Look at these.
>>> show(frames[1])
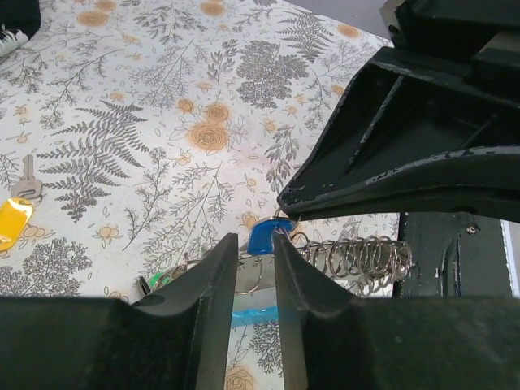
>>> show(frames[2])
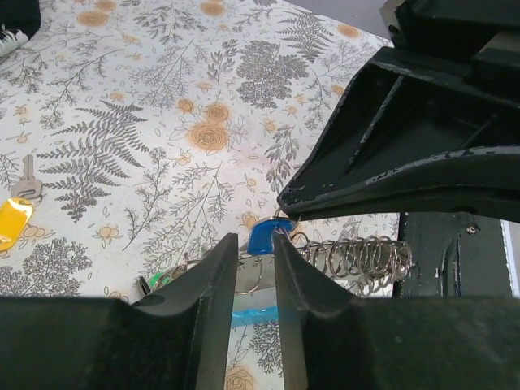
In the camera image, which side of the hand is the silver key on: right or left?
left
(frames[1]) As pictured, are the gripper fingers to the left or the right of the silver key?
right
